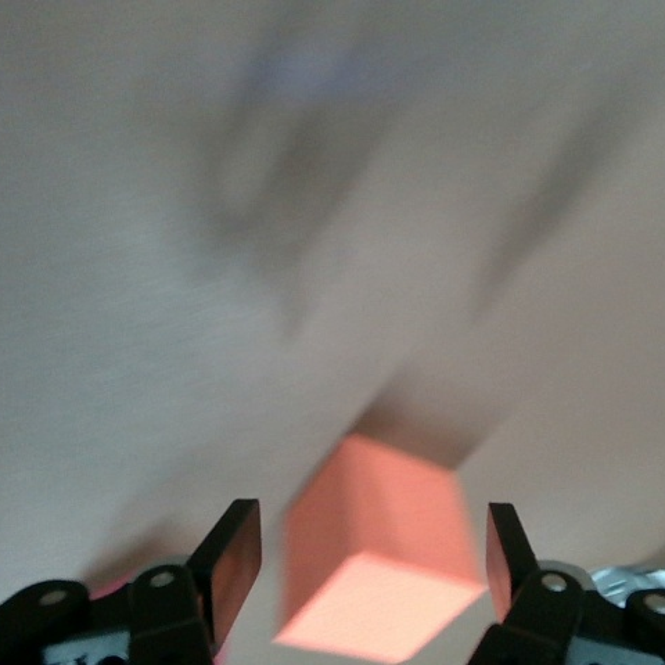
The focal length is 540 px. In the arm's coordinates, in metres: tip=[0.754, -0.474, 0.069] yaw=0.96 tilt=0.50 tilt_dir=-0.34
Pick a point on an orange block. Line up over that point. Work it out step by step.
Orange block: pixel (380, 561)
Where the gripper would land: (356, 392)
Error right in the picture ≈ 0.002 m
Error up in the picture ≈ -0.030 m
Picture right, in the arm's axes = (cos(yaw), sin(yaw)) = (cos(0.96), sin(0.96)) = (0.574, 0.819)
Picture up, in the arm's axes = (-sin(yaw), cos(yaw)) = (-0.819, 0.574)
Move = error right * picture right + error up * picture up = 0.002 * (0.574, 0.819) + (-0.030) * (-0.819, 0.574) = (0.026, -0.016) m
Goal = tip + move = (0.754, -0.474) + (0.026, -0.016) = (0.780, -0.490) m
Length of the move = sqrt(0.026^2 + (-0.016)^2) = 0.031 m
Lined up before the move (within 0.02 m)? 0.031 >= 0.02, so no
